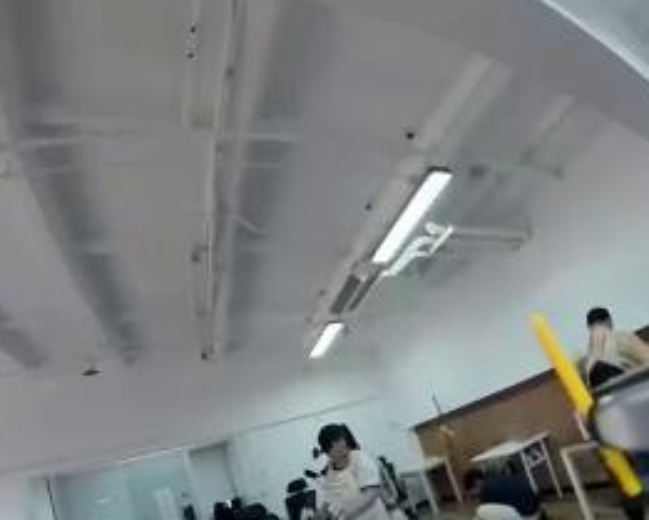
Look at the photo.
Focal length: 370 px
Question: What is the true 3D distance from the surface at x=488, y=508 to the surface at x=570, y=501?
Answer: Just about 1.04 m.

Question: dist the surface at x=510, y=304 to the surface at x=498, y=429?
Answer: The distance is about 1.56 m.

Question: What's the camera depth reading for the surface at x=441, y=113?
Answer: Roughly 2.69 m from the viewpoint.

